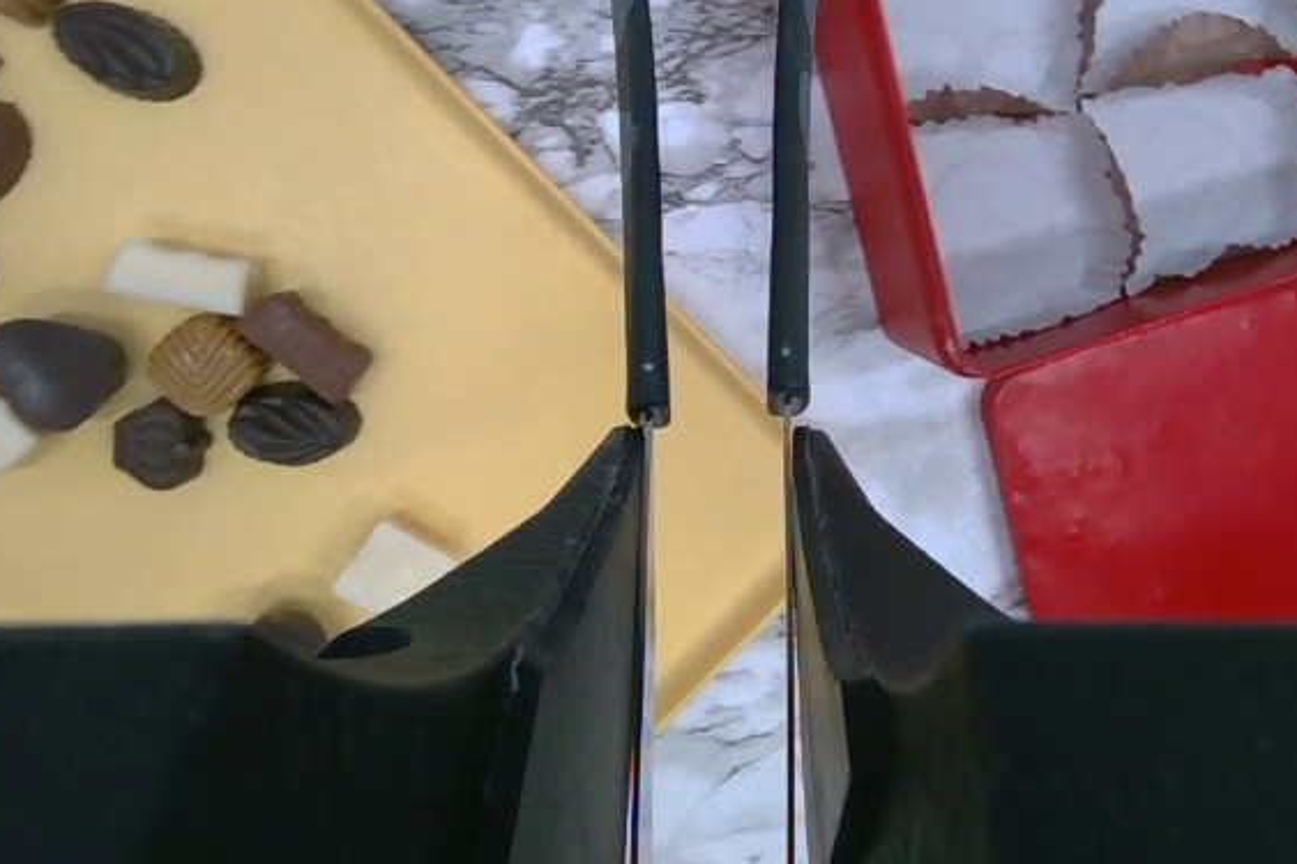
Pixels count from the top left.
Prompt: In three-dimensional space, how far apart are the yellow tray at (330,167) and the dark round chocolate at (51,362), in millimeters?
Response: 91 millimeters

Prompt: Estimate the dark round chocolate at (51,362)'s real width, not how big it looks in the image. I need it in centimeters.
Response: 3.1 centimeters

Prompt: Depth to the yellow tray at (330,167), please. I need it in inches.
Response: 11.8 inches

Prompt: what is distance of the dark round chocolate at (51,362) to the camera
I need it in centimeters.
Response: 27.2 centimeters

